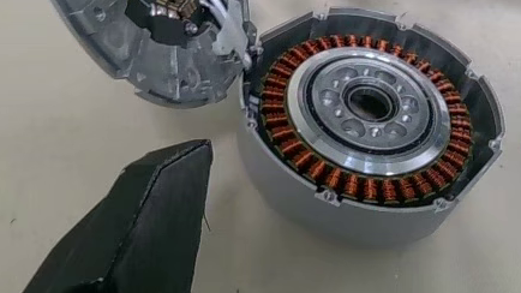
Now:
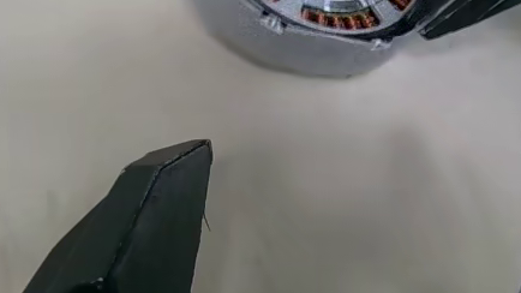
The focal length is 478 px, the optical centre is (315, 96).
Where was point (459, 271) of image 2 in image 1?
out of view
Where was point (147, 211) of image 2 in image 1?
on the gripper
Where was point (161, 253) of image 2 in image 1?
on the gripper
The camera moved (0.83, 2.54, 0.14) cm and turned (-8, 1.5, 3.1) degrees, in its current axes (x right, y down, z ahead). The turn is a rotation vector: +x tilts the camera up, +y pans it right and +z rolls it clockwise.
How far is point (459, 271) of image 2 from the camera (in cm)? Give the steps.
Match in image 1: out of view, so can't triangulate
Estimated depth ≈ 13.4 cm
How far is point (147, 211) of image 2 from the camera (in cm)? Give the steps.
Match in image 1: it moves with the camera, so can't triangulate
Estimated depth ≈ 7.0 cm
